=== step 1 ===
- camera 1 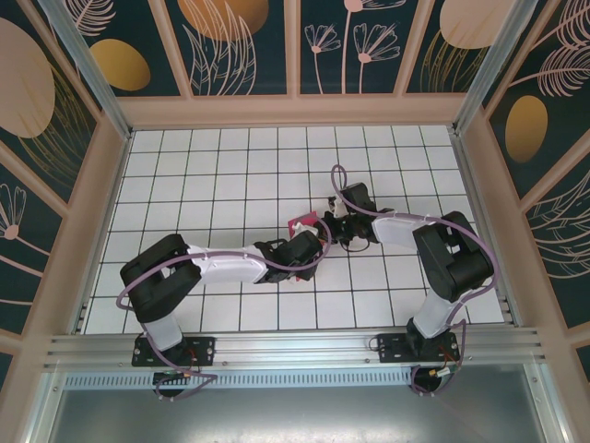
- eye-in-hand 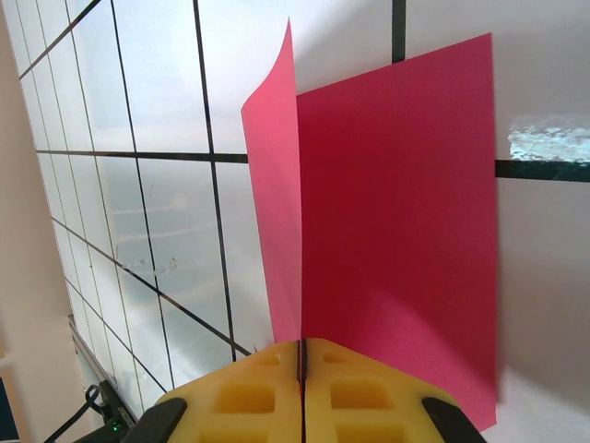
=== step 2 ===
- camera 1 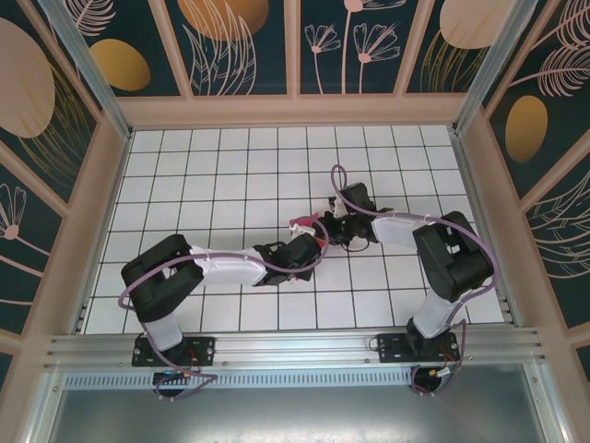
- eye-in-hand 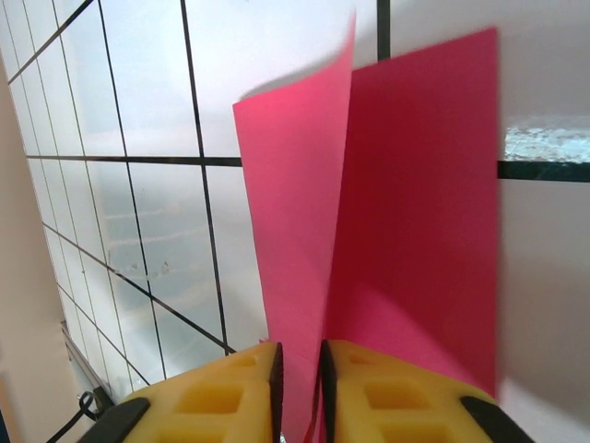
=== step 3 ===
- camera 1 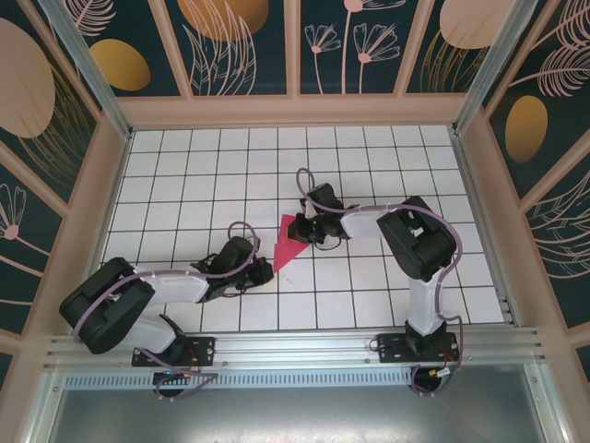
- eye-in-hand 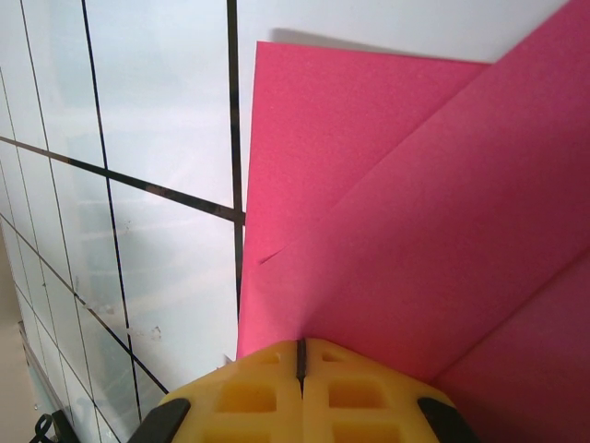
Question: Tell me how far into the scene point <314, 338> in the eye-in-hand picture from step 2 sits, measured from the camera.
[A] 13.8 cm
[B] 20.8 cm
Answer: A

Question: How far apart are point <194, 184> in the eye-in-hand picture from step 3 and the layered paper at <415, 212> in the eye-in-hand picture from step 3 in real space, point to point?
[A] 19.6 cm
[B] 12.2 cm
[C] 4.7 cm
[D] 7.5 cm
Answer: D

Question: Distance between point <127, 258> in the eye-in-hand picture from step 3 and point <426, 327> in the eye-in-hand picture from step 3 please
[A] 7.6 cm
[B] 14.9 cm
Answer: B

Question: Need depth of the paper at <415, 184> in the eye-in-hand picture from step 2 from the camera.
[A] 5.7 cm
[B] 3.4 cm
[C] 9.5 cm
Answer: C

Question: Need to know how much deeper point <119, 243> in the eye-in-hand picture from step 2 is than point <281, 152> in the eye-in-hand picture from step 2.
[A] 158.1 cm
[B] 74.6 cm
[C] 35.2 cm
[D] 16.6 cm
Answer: D

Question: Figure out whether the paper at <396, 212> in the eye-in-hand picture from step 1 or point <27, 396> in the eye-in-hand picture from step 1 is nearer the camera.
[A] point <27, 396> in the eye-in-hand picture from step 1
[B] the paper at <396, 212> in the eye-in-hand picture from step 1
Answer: B

